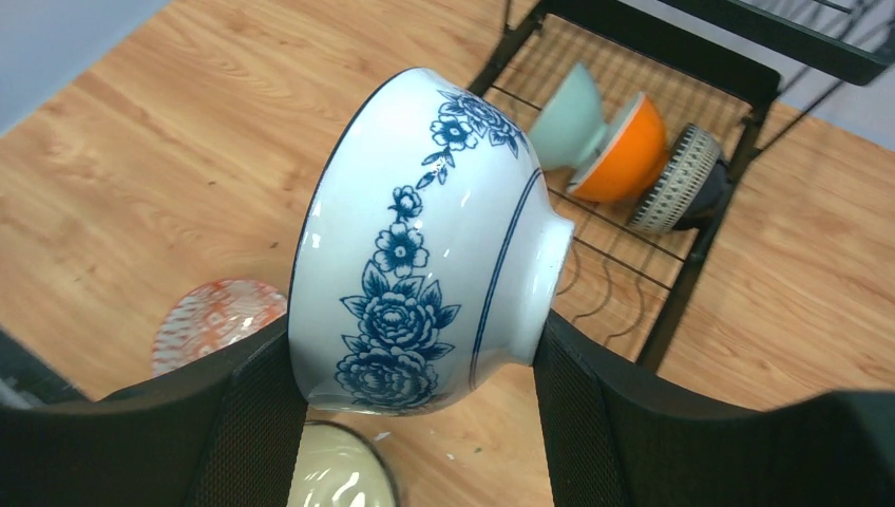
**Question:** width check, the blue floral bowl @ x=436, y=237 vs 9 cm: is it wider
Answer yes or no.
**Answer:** No.

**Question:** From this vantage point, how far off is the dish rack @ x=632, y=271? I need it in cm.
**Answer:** Maybe 46 cm.

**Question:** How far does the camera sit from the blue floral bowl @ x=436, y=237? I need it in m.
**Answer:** 0.10 m, roughly.

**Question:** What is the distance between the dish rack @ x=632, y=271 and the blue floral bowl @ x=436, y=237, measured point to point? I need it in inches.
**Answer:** Roughly 16 in.

